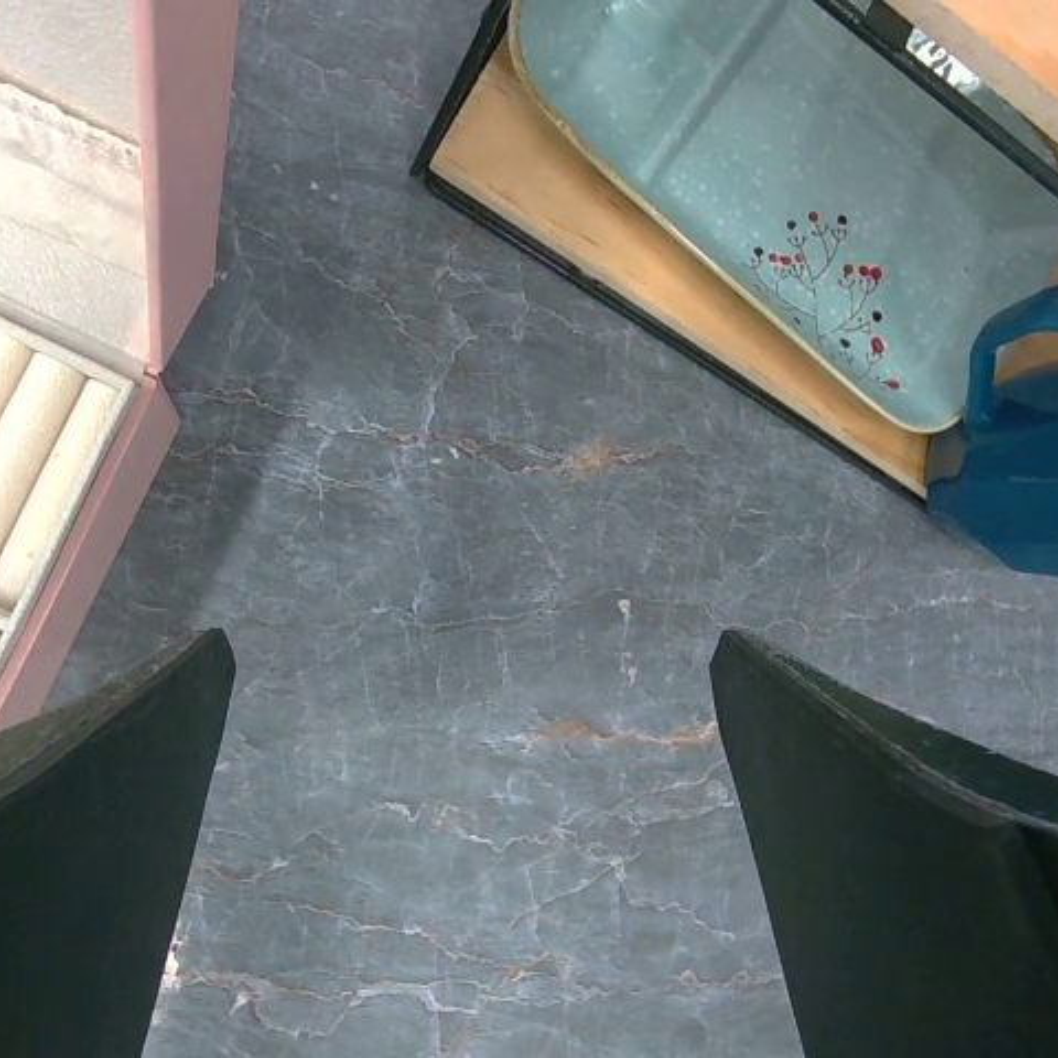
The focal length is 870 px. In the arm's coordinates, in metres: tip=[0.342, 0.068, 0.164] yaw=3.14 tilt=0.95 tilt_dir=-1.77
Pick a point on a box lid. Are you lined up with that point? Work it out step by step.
Box lid: at (23, 153)
Going straight down, the gripper lands at: (357, 617)
Gap right in the picture ≈ -0.081 m
Gap up in the picture ≈ 0.097 m
Picture right, in the arm's axes = (cos(yaw), sin(yaw)) = (cos(3.14), sin(3.14)) = (-1.000, 0.002)
Picture up, in the arm's axes = (-sin(yaw), cos(yaw)) = (-0.002, -1.000)
Move = gap right × picture right + gap up × picture up = -0.081 × (-1.000, 0.002) + 0.097 × (-0.002, -1.000) = (0.081, -0.097) m
New position = tip + move = (0.342, 0.068) + (0.081, -0.097) = (0.423, -0.029) m
Distance to move = √(0.081² + (-0.097)²) = 0.126 m
Lined up (within 0.02 m)? 0.126 ≥ 0.02, so no
